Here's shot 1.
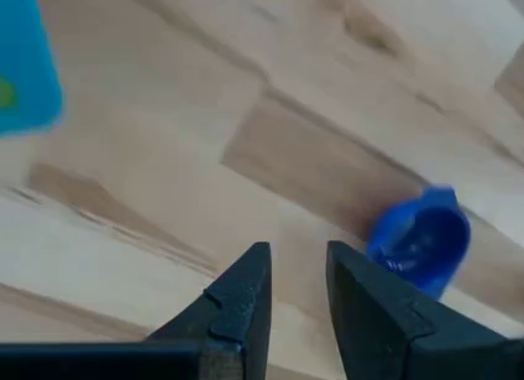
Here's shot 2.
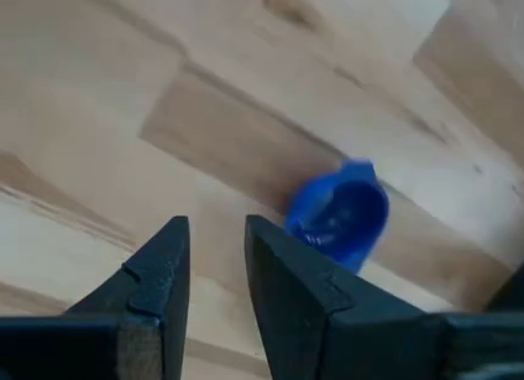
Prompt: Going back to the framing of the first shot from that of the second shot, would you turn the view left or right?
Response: Left.

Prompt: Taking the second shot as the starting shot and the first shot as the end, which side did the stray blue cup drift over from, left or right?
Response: Left.

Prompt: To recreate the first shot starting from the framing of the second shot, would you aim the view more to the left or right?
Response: Left.

